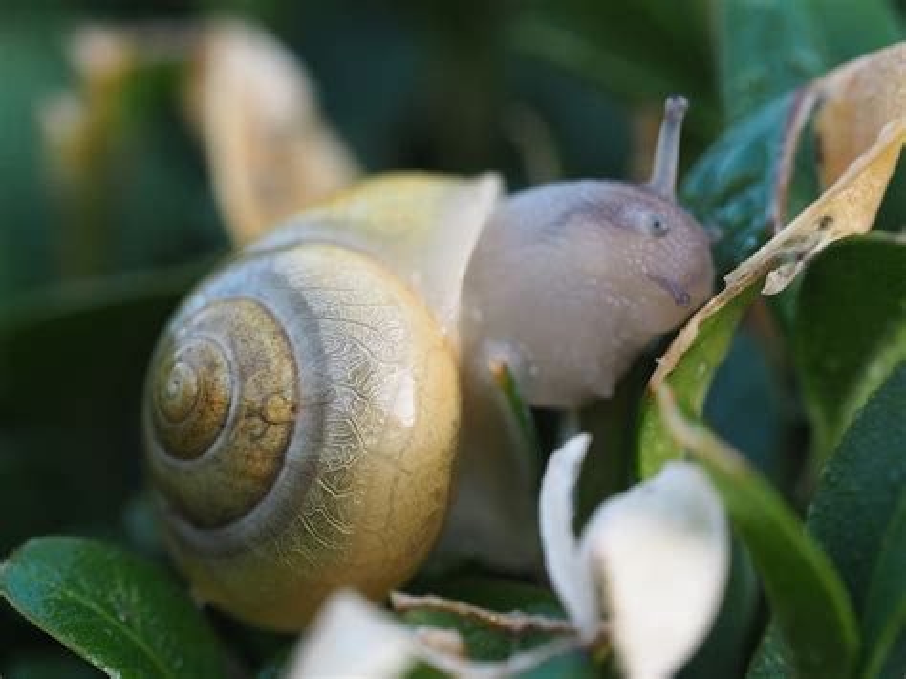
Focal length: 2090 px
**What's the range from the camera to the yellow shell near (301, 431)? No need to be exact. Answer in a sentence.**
I'd estimate 0.09 meters.

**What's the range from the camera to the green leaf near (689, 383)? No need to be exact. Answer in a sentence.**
I'd estimate 0.08 meters.

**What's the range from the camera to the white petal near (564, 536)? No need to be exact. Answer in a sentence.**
I'd estimate 0.08 meters.

